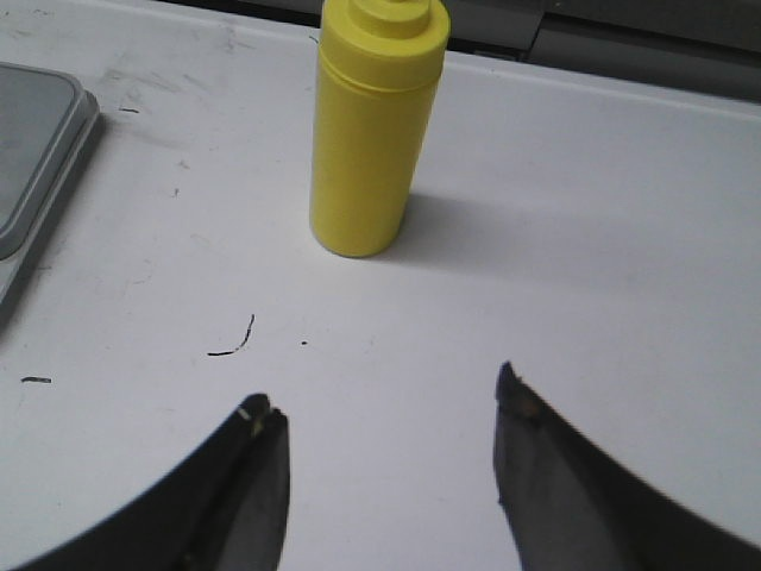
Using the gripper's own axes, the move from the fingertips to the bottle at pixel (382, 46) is 2 millimetres to the left, 73 millimetres up and 180 millimetres forward.
